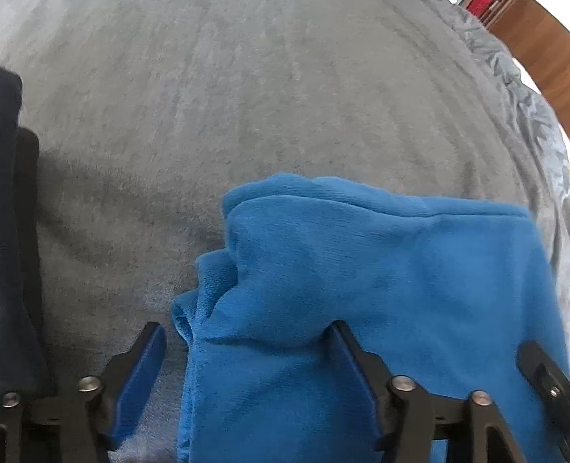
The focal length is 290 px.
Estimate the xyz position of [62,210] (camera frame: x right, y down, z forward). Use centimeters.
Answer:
(-10.1, -1.2, 10.6)

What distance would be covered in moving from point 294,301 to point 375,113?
17.8 cm

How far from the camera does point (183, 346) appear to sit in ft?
0.355

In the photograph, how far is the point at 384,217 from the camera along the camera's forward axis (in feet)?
0.378

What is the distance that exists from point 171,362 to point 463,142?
325 mm

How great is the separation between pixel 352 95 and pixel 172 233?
0.574ft

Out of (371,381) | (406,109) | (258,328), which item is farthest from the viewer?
(406,109)

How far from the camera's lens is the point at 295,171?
15.8 centimetres

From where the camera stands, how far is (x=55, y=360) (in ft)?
0.275

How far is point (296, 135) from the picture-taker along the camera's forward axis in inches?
6.66

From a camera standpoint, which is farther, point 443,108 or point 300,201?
point 443,108

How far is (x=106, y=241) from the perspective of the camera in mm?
110

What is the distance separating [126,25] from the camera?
16.4 cm

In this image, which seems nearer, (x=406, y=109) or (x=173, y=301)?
(x=173, y=301)

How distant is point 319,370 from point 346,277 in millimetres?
37

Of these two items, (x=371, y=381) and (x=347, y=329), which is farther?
(x=347, y=329)

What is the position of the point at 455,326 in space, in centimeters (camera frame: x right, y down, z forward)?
(8.6, 4.4, 12.2)

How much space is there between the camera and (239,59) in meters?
0.181

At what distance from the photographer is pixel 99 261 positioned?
106mm

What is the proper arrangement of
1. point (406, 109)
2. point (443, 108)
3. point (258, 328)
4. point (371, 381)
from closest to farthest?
1. point (371, 381)
2. point (258, 328)
3. point (406, 109)
4. point (443, 108)

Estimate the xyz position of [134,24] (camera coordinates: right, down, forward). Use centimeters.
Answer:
(-11.1, -17.1, 16.7)

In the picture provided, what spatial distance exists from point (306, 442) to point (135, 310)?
86 millimetres

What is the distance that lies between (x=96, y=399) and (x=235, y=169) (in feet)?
0.394
